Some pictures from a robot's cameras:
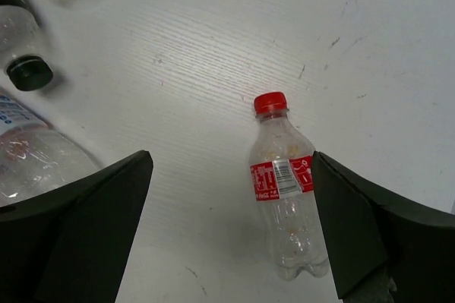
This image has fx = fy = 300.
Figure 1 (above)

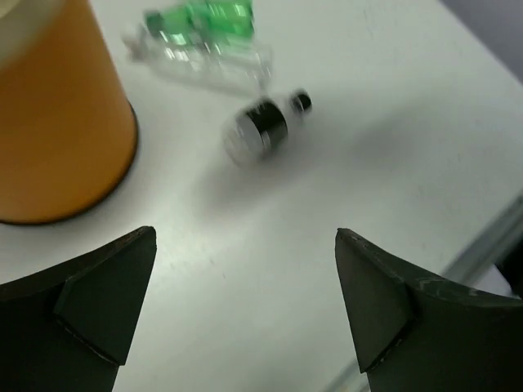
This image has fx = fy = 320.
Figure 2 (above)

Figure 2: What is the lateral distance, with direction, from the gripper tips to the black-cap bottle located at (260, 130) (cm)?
Right by 1.0 centimetres.
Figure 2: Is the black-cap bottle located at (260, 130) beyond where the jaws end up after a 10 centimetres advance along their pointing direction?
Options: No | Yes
Yes
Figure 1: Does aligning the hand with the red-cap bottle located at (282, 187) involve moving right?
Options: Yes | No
Yes
